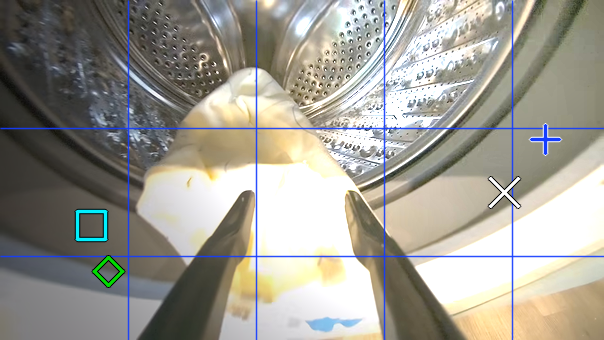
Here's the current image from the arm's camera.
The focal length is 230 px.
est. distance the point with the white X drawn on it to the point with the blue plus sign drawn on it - 3.4 centimeters
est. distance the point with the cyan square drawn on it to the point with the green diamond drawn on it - 3.3 centimeters
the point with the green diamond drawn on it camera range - 13.4 centimeters
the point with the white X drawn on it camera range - 12.6 centimeters
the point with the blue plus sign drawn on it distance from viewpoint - 11.0 centimeters
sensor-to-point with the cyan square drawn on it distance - 14.3 centimeters
